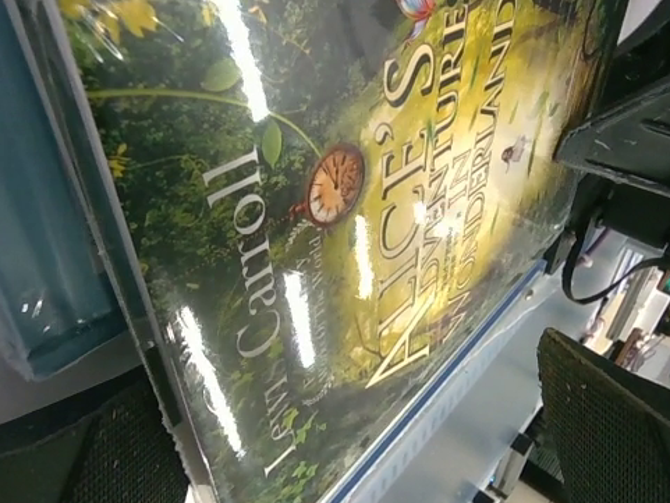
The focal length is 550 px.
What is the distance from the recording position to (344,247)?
11.8cm

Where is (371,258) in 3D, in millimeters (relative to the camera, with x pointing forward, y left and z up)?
(128, -9, -2)

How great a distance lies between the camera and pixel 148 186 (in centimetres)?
7.7

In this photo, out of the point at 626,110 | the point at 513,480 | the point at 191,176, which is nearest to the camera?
the point at 191,176

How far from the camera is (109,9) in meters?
0.065

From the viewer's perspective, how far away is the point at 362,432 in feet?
0.547

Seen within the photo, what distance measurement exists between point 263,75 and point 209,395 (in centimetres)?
5.8

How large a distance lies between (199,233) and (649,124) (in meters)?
0.197

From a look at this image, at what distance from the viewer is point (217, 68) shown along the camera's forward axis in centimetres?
7.8

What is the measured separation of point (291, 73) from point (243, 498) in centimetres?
9.5

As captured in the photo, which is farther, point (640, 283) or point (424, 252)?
point (640, 283)

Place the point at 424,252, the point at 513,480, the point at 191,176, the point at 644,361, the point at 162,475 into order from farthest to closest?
the point at 644,361 → the point at 513,480 → the point at 424,252 → the point at 162,475 → the point at 191,176

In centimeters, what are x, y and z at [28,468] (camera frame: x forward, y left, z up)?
(7.2, 3.9, -2.8)

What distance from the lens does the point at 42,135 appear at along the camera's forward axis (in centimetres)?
9.1

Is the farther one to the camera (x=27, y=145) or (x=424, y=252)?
(x=424, y=252)

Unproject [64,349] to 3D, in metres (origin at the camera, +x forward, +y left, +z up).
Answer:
(0.109, 0.052, -0.019)

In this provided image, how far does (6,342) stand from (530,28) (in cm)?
14.5

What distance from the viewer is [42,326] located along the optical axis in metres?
0.105

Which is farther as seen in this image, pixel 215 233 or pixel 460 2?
pixel 460 2

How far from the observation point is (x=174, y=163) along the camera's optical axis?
0.257 ft

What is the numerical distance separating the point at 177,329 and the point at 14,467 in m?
0.029

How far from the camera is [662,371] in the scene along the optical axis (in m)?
3.765

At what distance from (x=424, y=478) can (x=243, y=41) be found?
0.417 meters
